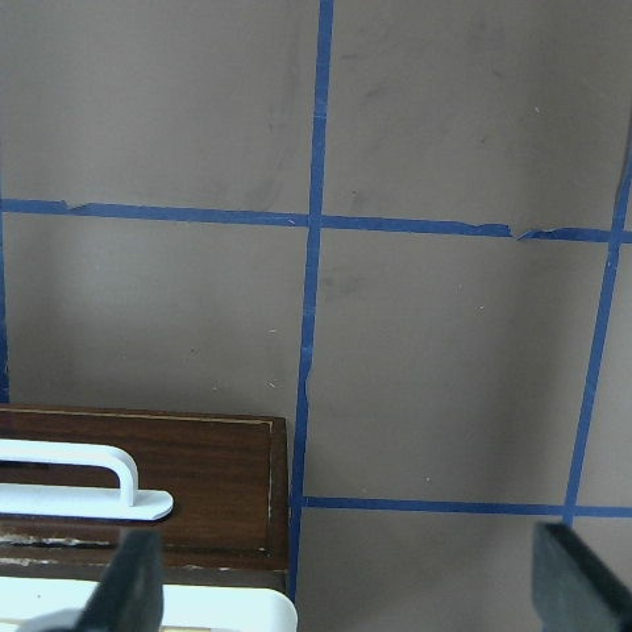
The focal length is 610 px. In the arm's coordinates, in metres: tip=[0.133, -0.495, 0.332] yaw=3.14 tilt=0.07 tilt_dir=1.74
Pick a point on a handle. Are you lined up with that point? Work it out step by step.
Handle: at (59, 453)
Where the gripper would land: (308, 320)
Offset right in the picture ≈ -0.145 m
Offset up in the picture ≈ -0.047 m
Picture right, in the arm's axes = (cos(yaw), sin(yaw)) = (cos(3.14), sin(3.14)) = (-1.000, 0.002)
Picture up, in the arm's axes = (-sin(yaw), cos(yaw)) = (-0.002, -1.000)
Move = offset right × picture right + offset up × picture up = -0.145 × (-1.000, 0.002) + (-0.047) × (-0.002, -1.000) = (0.145, 0.047) m
New position = tip + move = (0.133, -0.495) + (0.145, 0.047) = (0.278, -0.448) m
Distance to move = √(0.145² + 0.047²) = 0.152 m
Lined up (within 0.02 m)? 0.152 ≥ 0.02, so no
